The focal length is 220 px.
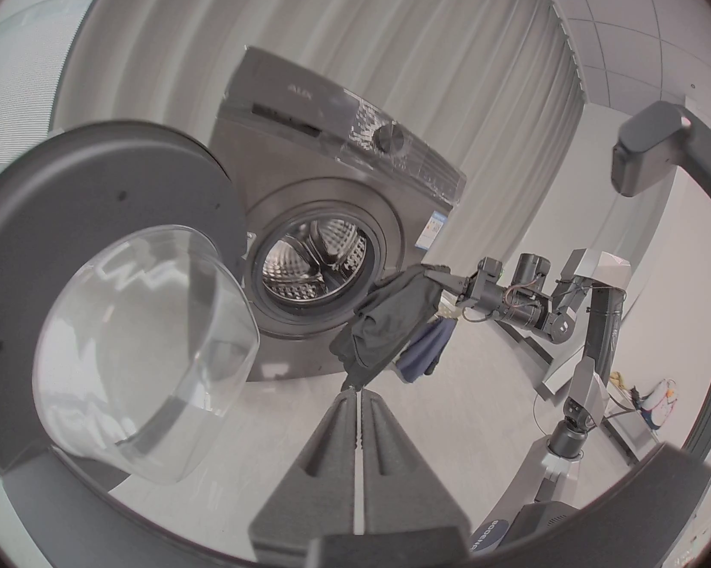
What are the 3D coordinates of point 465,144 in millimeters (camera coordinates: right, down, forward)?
(623, -783, 1039)

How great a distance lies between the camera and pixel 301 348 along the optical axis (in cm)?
65.1

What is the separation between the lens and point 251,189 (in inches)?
13.29

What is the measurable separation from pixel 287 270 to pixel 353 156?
0.536 meters

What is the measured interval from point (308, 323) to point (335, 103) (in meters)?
0.514

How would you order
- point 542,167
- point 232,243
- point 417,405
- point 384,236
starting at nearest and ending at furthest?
point 232,243
point 384,236
point 417,405
point 542,167

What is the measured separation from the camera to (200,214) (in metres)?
0.199

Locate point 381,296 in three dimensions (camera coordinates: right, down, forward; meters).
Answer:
(0.046, 0.022, 0.391)

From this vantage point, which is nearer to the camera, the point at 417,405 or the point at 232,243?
the point at 232,243

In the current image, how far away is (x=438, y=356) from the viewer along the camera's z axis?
96.4 centimetres

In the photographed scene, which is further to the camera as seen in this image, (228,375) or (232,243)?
(232,243)

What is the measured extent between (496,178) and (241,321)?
1753mm

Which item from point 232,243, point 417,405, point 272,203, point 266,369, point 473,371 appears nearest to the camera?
point 232,243

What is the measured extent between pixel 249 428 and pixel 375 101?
1231 millimetres

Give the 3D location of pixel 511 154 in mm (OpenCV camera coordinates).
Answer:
(1124, -913, 1239)

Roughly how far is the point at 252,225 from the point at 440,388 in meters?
1.097

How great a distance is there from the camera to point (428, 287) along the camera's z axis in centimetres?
37.4

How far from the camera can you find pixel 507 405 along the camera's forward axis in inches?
43.30

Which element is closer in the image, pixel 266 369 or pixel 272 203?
pixel 272 203

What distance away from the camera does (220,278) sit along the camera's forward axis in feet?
0.782

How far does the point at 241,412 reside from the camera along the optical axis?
22.14 inches

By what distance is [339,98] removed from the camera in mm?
298

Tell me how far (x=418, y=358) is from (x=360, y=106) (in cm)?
91.3
